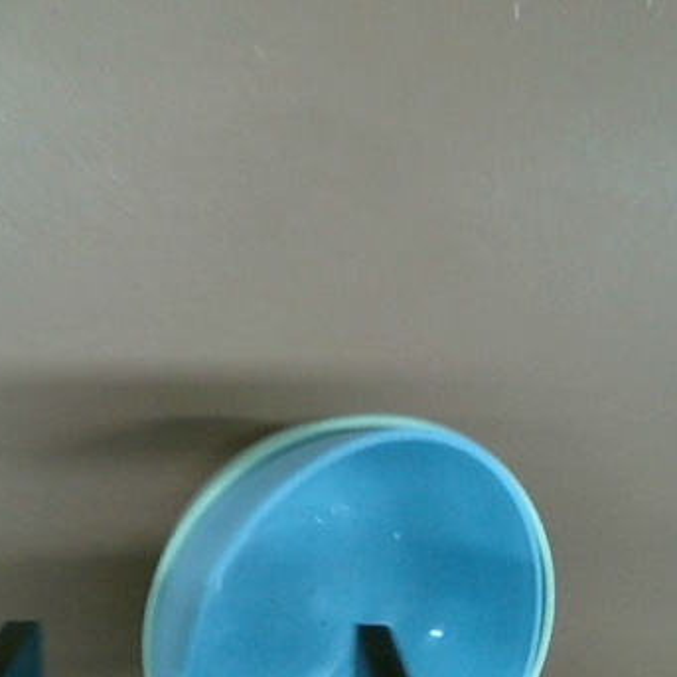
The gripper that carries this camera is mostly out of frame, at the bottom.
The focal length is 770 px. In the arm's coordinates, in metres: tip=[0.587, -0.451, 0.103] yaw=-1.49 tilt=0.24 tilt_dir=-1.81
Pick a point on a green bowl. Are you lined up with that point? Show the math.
Green bowl: at (166, 563)
Going straight down, the gripper lands at: (146, 501)
Error right in the picture ≈ 0.005 m
Error up in the picture ≈ -0.016 m
Picture right, in the arm's axes = (cos(yaw), sin(yaw)) = (cos(-1.49), sin(-1.49)) = (0.081, -0.997)
Picture up, in the arm's axes = (-sin(yaw), cos(yaw)) = (0.997, 0.081)
Move = error right × picture right + error up × picture up = 0.005 × (0.081, -0.997) + (-0.016) × (0.997, 0.081) = (-0.016, -0.006) m
Goal = tip + move = (0.587, -0.451) + (-0.016, -0.006) = (0.571, -0.457) m
Distance to move = √((-0.016)² + (-0.006)²) = 0.017 m
Lined up (within 0.02 m)? 0.017 < 0.02, so yes
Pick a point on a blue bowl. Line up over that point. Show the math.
Blue bowl: at (379, 567)
Going straight down, the gripper lands at: (146, 501)
Error right in the picture ≈ 0.078 m
Error up in the picture ≈ -0.024 m
Picture right, in the arm's axes = (cos(yaw), sin(yaw)) = (cos(-1.49), sin(-1.49)) = (0.081, -0.997)
Picture up, in the arm's axes = (-sin(yaw), cos(yaw)) = (0.997, 0.081)
Move = error right × picture right + error up × picture up = 0.078 × (0.081, -0.997) + (-0.024) × (0.997, 0.081) = (-0.018, -0.080) m
Goal = tip + move = (0.587, -0.451) + (-0.018, -0.080) = (0.569, -0.531) m
Distance to move = √((-0.018)² + (-0.080)²) = 0.082 m
Lined up already (within 0.02 m)? 0.082 ≥ 0.02, so no
